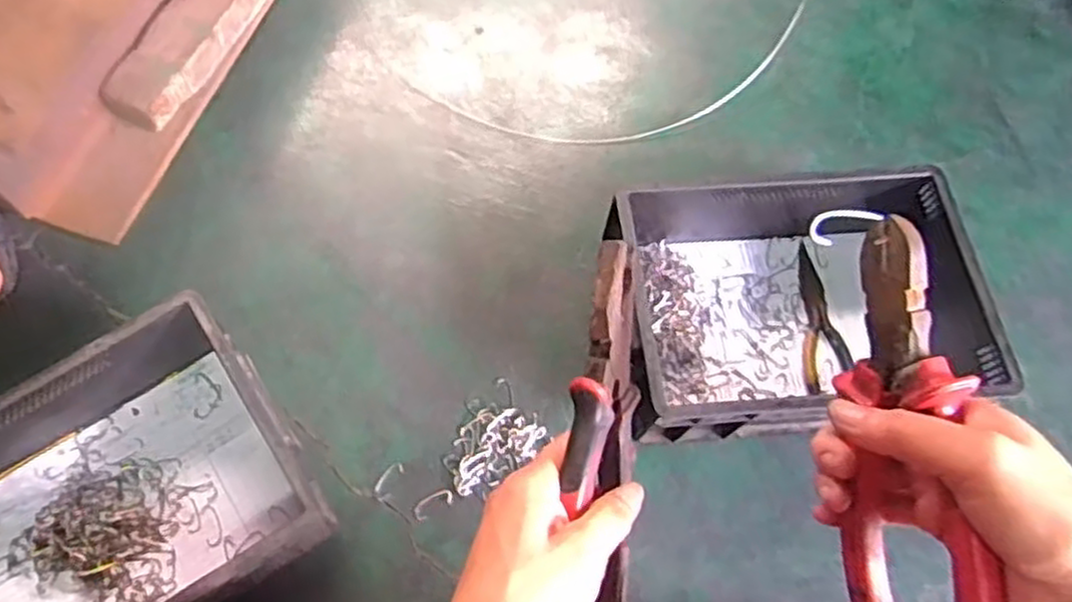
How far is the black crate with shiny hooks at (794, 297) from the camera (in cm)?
77.2
